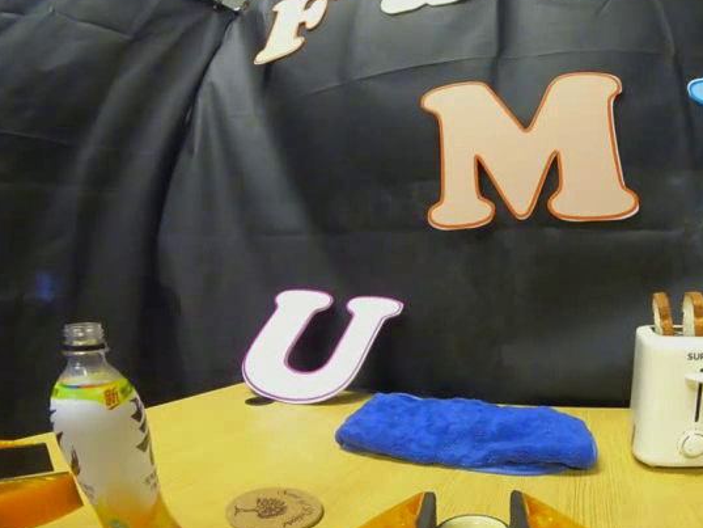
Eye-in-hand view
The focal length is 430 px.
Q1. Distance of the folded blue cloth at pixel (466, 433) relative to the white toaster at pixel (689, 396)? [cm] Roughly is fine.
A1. 28

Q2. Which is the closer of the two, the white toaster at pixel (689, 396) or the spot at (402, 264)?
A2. white toaster at pixel (689, 396)

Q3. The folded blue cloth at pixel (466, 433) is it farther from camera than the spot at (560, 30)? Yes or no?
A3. No.

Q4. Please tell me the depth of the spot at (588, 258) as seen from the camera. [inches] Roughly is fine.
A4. 25

